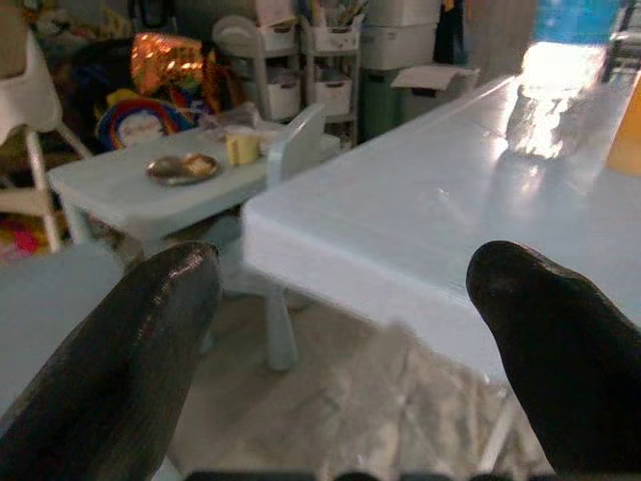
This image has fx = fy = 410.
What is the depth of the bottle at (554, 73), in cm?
34.9
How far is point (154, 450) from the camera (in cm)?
6.9
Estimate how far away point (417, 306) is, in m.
0.221
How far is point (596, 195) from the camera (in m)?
0.325
